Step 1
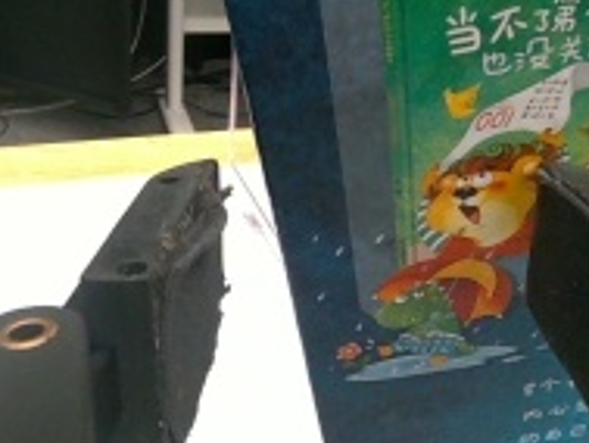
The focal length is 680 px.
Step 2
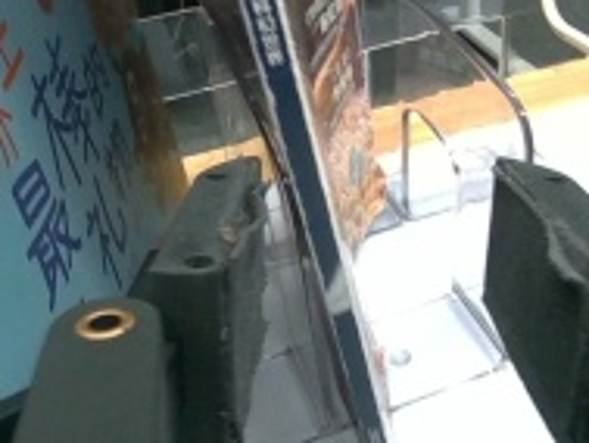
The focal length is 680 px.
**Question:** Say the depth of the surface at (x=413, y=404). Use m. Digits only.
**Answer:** 0.351

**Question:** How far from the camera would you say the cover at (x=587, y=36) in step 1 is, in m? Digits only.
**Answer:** 0.117

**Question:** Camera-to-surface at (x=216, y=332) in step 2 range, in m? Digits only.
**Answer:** 0.077

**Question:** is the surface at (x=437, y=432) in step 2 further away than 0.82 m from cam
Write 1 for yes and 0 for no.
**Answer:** 0

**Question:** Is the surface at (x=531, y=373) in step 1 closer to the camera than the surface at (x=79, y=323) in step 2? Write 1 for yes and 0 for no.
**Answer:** 0

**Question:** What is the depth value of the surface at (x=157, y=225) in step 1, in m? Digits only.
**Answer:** 0.084

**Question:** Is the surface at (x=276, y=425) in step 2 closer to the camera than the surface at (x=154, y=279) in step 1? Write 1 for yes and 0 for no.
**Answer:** 0

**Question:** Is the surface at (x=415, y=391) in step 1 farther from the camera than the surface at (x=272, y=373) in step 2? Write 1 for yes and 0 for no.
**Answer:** 0

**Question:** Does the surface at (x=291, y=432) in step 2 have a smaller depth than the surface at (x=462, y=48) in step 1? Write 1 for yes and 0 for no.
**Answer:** 0

